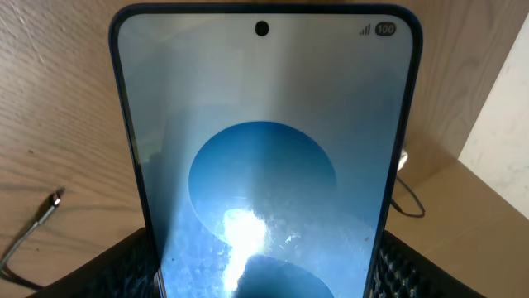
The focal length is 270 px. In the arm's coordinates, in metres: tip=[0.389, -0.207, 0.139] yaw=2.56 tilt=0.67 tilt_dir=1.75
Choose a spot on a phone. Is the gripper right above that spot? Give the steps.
Phone: pixel (265, 88)
Going straight down, the gripper lands at: (263, 244)
Offset right in the picture ≈ 0.011 m
Offset up in the picture ≈ 0.050 m
Picture right, in the arm's axes = (cos(yaw), sin(yaw)) = (cos(2.56), sin(2.56)) = (-0.836, 0.549)
Picture up, in the arm's axes = (-sin(yaw), cos(yaw)) = (-0.549, -0.836)
Move = offset right * picture right + offset up * picture up = 0.011 * (-0.836, 0.549) + 0.050 * (-0.549, -0.836) = (-0.037, -0.036) m
Goal = tip + move = (0.389, -0.207) + (-0.037, -0.036) = (0.352, -0.243) m
Length of the move = sqrt((-0.037)^2 + (-0.036)^2) = 0.052 m
Lined up (within 0.02 m)? 0.052 >= 0.02, so no
